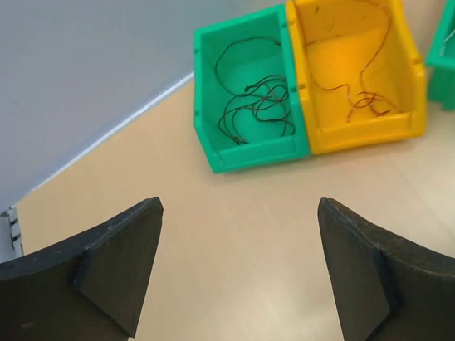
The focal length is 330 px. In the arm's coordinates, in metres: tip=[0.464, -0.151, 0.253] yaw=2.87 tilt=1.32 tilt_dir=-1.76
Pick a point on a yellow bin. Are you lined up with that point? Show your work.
Yellow bin: pixel (344, 29)
Where the gripper would land if lowered vertically: (313, 266)
Error right in the image ≈ 0.070 m
Error up in the image ≈ 0.276 m
Image right, in the arm's axes = (cos(yaw), sin(yaw)) = (cos(2.87), sin(2.87)) = (-0.963, 0.268)
Image up, in the arm's axes = (-sin(yaw), cos(yaw)) = (-0.268, -0.963)
Move = error right × image right + error up × image up = 0.070 × (-0.963, 0.268) + 0.276 × (-0.268, -0.963) = (-0.141, -0.247) m
New position = tip + move = (0.464, -0.151) + (-0.141, -0.247) = (0.323, -0.398) m
Distance to move = √((-0.141)² + (-0.247)²) = 0.284 m
Lined up (within 0.02 m)? 0.284 ≥ 0.02, so no
